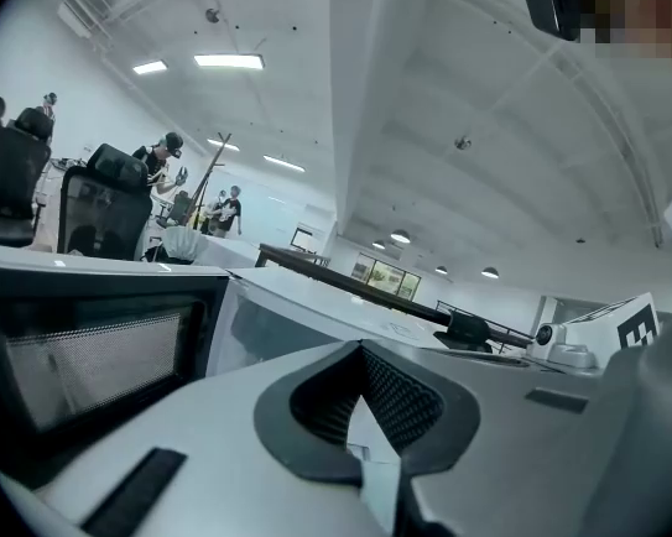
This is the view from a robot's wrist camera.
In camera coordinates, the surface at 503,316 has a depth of 398.8 centimeters.
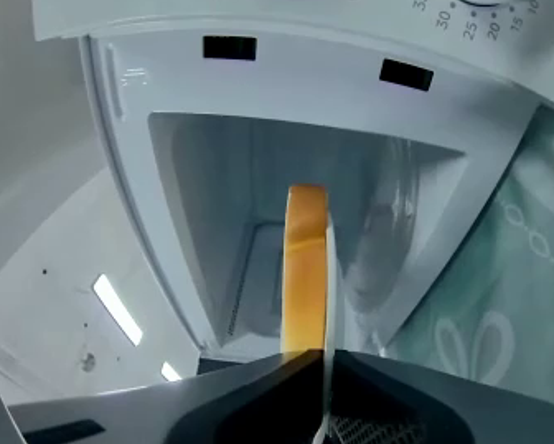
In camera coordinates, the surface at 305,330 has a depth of 10.2 centimeters.
